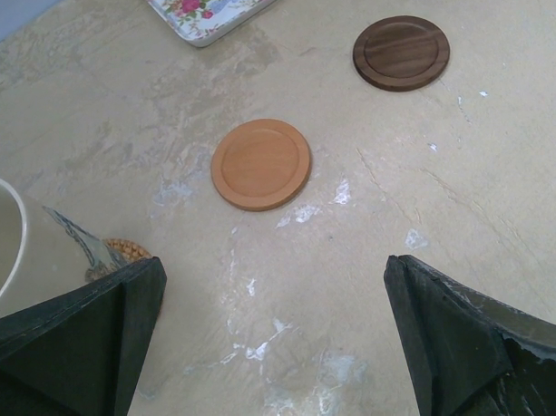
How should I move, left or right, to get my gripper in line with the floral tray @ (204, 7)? left
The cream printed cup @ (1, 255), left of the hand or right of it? left
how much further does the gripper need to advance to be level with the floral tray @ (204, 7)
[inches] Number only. 15.0
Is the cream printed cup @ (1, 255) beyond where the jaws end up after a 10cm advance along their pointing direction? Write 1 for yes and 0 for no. 0
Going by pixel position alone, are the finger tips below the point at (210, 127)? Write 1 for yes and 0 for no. 1
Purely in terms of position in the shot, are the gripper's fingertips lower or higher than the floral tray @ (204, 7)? lower
